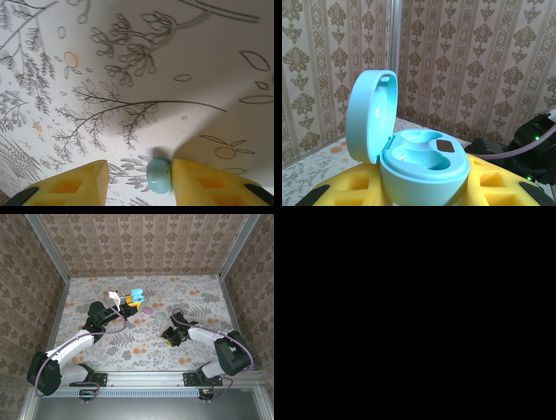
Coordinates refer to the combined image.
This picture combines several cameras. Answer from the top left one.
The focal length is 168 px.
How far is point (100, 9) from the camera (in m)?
0.066
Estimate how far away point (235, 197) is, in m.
0.058
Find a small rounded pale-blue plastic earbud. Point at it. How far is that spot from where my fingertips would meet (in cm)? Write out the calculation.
Where the fingertips would meet: at (140, 166), depth ≈ 9.3 cm
Small rounded pale-blue plastic earbud: at (159, 175), depth ≈ 9.4 cm
Ahead = object depth - fingertip depth = 9.4 - 9.3 = 0.1 cm
Right of the fingertips ≈ 1.1 cm
Down from the fingertips ≈ 0.5 cm
Straight-line distance = √(ahead² + right² + down²) = √(0.1² + 1.1² + 0.5²) = 1.2 cm
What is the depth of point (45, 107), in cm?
12.7
